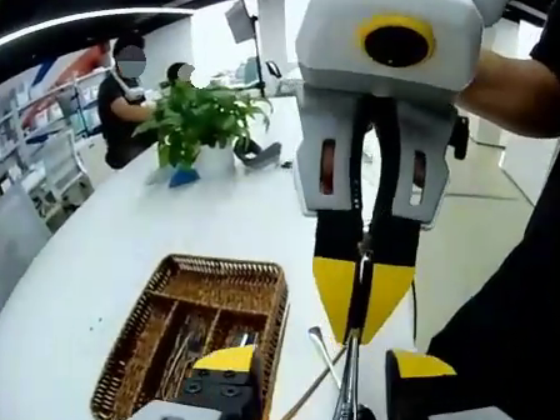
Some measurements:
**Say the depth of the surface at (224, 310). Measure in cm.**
Estimated at 38 cm.

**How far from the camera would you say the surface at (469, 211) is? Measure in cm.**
The camera is 164 cm from the surface at (469, 211).

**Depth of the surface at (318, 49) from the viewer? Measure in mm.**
Roughly 85 mm.

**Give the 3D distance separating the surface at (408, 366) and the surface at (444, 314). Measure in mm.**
Straight line: 1360 mm.

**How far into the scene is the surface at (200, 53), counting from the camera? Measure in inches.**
I'd say 193 in.

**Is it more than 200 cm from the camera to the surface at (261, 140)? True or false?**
false

